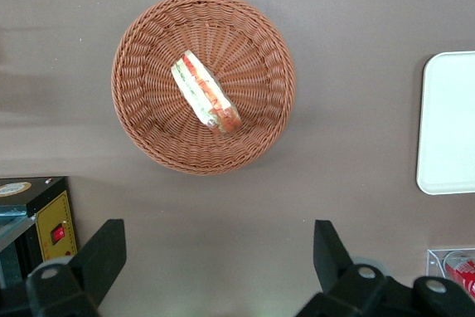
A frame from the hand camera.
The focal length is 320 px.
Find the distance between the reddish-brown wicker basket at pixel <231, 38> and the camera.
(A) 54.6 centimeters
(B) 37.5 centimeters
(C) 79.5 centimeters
(A)
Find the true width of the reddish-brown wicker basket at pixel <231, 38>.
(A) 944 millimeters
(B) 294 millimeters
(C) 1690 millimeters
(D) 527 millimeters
(B)
